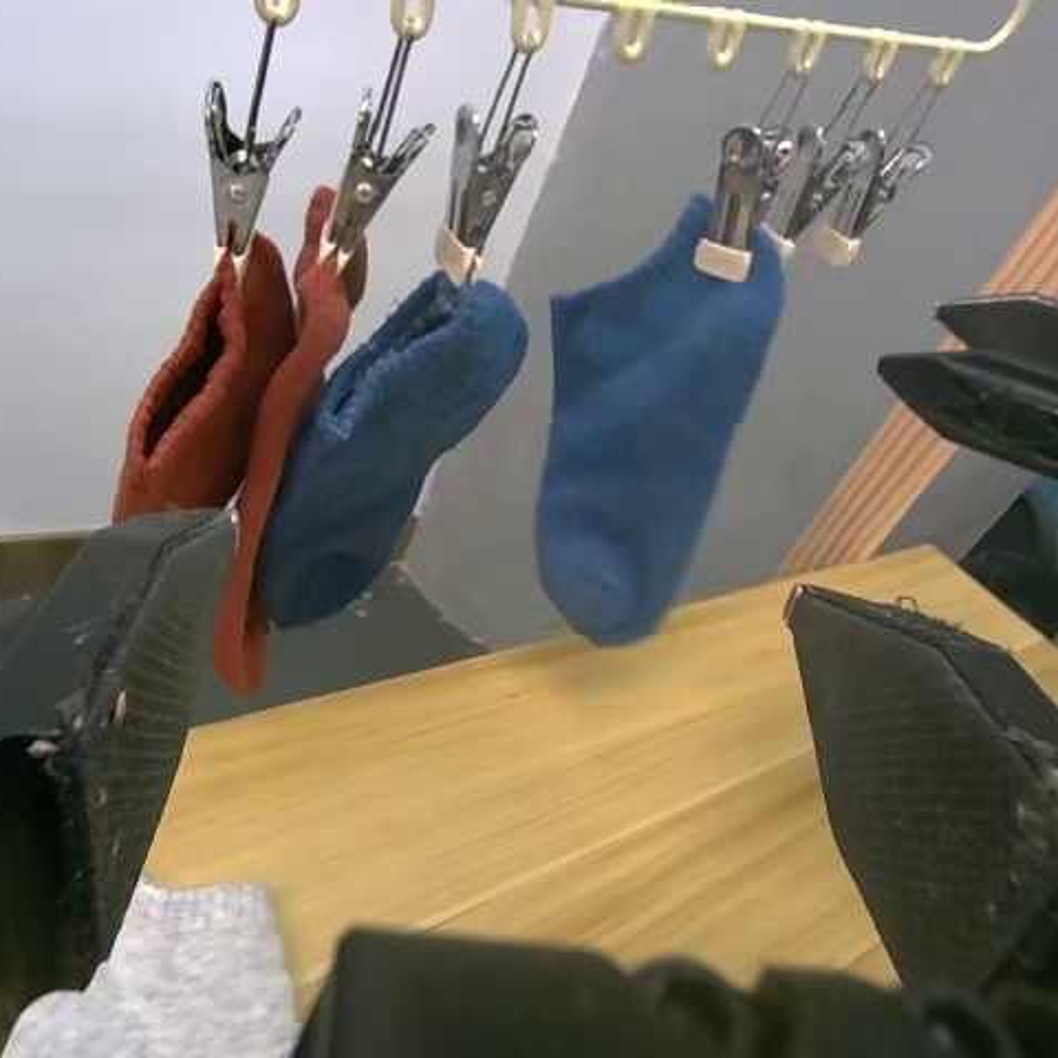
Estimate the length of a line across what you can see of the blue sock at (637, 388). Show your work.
Actual size: about 17.1 cm
Opposite edges: (556, 604), (707, 202)
Apparent size = sqrt((707 - 556)^2 + (604 - 202)^2) = 429 px
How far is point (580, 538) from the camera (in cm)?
36.4
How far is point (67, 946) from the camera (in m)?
0.069
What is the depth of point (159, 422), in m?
0.249
